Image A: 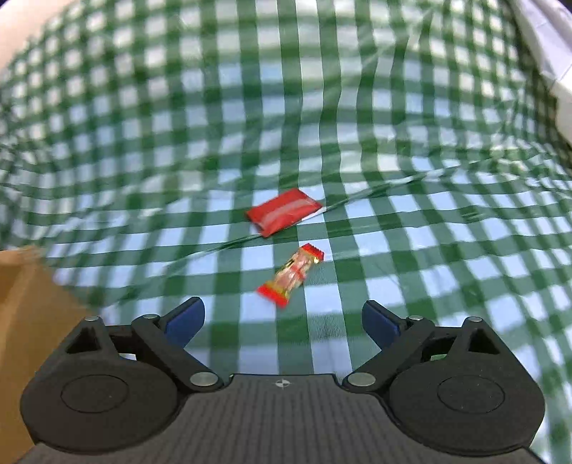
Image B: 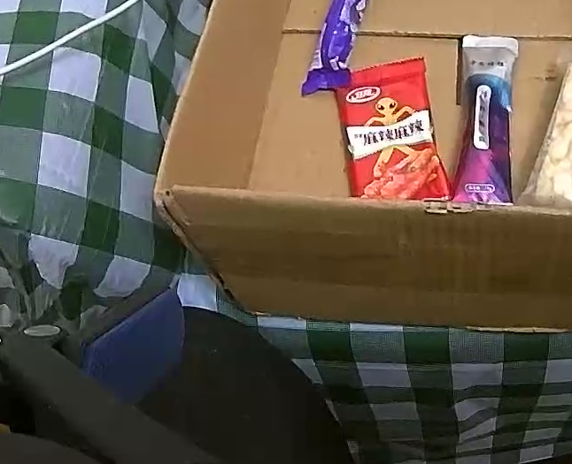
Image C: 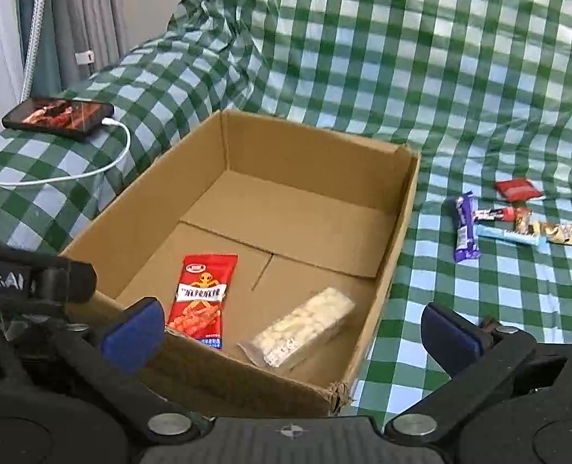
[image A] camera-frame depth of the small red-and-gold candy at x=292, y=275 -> ~25.1 cm
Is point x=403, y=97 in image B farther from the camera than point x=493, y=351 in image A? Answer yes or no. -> Yes
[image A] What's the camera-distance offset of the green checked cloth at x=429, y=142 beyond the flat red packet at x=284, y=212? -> ~5.9 cm
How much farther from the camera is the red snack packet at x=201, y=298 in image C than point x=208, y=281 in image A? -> 16.7 cm
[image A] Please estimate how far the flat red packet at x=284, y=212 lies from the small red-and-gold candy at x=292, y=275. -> ~8.9 cm
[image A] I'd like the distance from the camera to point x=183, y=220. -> ~33.5 cm
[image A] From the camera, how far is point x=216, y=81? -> ~34.3 cm
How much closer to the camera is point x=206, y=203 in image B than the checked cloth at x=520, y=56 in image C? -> 31.9 cm
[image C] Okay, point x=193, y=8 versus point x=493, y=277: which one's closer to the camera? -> Point x=493, y=277
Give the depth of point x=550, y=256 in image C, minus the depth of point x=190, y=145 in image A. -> 13.9 cm
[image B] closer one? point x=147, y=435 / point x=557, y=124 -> Point x=147, y=435
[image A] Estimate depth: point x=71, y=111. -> ~33.6 cm
